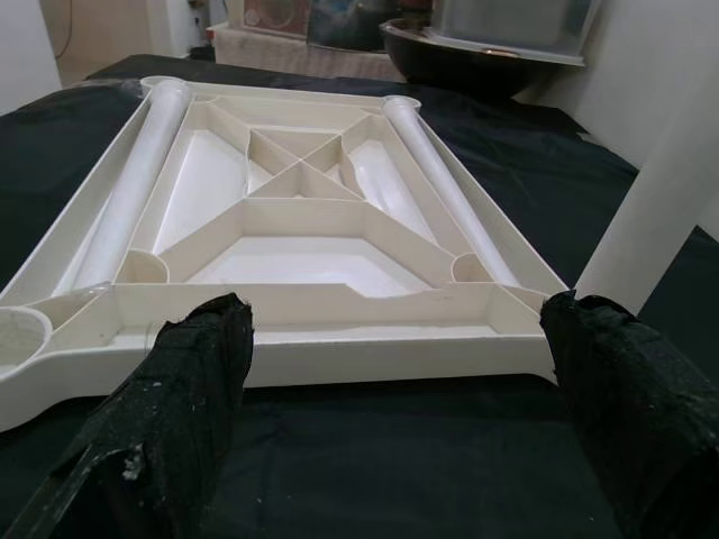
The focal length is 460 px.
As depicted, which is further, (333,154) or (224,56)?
(224,56)

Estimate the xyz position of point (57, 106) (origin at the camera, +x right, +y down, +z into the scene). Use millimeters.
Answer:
(-357, -187, 530)

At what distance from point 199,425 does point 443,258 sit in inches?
9.95

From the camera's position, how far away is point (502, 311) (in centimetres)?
27.0

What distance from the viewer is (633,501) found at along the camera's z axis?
0.234ft

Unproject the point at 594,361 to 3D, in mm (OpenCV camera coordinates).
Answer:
(42, 17, 81)

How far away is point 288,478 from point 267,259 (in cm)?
16.1

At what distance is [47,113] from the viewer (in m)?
0.508

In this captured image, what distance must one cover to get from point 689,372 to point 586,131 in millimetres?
741

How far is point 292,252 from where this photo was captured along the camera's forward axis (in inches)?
13.09

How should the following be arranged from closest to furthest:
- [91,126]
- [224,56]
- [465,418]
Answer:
[465,418], [91,126], [224,56]

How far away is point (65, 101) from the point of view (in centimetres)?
54.6

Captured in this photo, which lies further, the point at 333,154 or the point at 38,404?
the point at 333,154

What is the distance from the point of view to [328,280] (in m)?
0.313

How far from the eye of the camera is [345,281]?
31.3 cm

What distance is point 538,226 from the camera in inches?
16.36

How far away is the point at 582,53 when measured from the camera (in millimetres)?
747

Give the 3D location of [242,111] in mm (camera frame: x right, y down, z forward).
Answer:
(-138, -177, 523)

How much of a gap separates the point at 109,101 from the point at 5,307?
43.9 centimetres

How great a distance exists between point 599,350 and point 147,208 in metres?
0.303

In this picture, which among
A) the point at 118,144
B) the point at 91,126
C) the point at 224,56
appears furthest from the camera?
the point at 224,56

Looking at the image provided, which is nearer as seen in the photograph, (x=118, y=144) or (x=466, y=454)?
(x=466, y=454)

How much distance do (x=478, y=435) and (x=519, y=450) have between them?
2.1 cm
